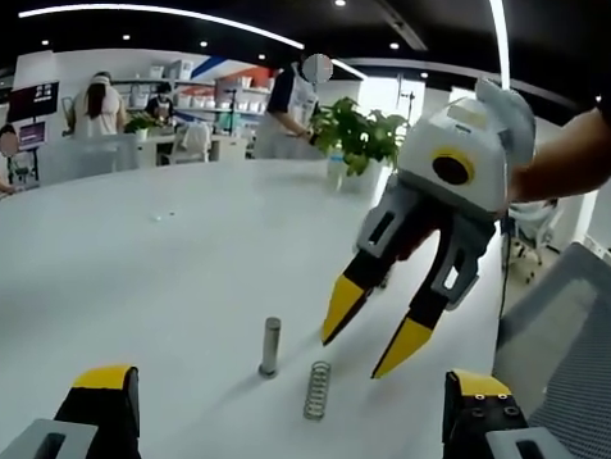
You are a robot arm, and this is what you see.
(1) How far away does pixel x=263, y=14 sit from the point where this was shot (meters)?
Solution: ~3.467 meters
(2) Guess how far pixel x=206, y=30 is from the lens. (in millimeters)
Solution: ~3809 millimeters
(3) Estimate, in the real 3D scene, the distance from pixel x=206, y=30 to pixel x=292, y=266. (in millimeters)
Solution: ~5421 millimeters
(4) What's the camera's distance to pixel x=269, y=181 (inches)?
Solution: ~35.8 inches
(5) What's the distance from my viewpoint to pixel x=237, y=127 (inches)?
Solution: ~153.5 inches
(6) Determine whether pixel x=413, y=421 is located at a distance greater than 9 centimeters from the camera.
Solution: yes
